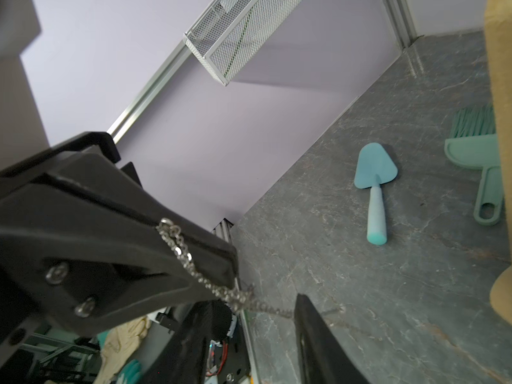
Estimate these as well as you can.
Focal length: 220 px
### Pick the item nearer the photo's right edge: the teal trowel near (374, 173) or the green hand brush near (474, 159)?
the green hand brush

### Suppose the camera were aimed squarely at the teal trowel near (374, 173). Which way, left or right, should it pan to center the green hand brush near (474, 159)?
right

